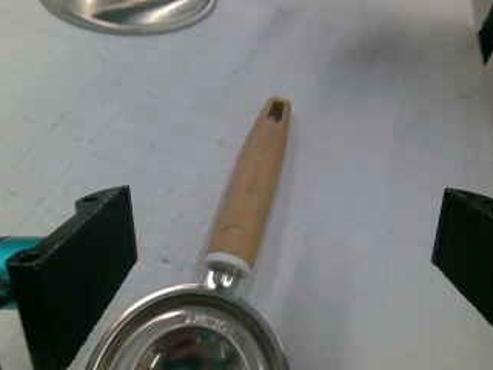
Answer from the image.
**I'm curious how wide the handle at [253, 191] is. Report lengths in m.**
0.024 m

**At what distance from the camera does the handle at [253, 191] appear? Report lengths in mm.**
167 mm

